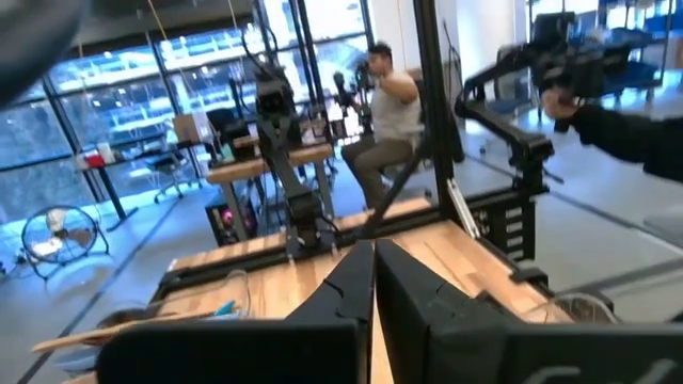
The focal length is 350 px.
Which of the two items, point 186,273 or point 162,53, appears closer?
point 186,273

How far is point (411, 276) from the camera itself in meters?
0.08

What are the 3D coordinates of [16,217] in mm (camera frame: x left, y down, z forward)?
(4119, 274, 4305)

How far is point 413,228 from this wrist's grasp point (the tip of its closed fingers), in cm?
79.0

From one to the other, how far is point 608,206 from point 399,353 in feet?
9.74

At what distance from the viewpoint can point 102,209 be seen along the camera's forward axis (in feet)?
14.29

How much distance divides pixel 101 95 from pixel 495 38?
4836mm

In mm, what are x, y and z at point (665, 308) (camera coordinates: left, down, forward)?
(-1417, 500, 1508)

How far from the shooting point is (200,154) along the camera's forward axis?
415.5 cm

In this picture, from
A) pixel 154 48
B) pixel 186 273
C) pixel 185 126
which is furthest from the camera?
pixel 154 48

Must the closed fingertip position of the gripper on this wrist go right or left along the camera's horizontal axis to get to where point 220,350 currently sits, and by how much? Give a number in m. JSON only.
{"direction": "left", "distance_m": 0.023}

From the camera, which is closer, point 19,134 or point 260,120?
point 260,120

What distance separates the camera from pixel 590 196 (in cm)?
258.2

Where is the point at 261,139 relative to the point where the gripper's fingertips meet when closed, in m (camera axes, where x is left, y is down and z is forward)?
(0.154, -0.118, 0.498)

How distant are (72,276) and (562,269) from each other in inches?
149.14

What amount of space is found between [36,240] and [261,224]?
2.28 m

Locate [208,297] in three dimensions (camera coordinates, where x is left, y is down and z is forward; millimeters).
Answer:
(303, 228, 771)

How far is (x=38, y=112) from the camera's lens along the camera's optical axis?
161.88 inches

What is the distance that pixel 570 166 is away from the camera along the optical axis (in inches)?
125.81

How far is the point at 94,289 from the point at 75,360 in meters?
2.81

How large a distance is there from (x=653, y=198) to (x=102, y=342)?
10.338 feet

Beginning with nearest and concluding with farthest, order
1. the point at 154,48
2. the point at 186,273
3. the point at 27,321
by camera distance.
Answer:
the point at 186,273 → the point at 27,321 → the point at 154,48

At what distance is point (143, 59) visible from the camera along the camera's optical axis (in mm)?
4133

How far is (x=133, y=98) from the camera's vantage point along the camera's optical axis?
165.82 inches

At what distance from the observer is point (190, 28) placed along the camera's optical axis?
4.08 metres

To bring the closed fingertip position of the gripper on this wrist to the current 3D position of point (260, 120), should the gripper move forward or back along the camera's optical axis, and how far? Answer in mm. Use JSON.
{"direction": "forward", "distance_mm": 511}

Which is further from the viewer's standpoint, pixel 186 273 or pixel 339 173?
pixel 339 173
